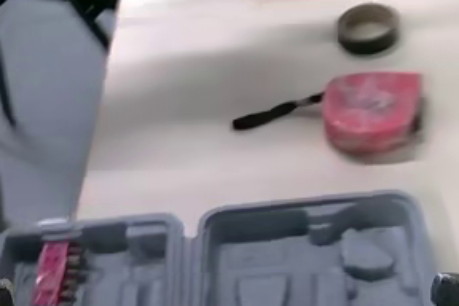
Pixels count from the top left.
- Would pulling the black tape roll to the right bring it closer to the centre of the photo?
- No.
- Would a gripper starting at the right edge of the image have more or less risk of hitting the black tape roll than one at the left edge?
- More.
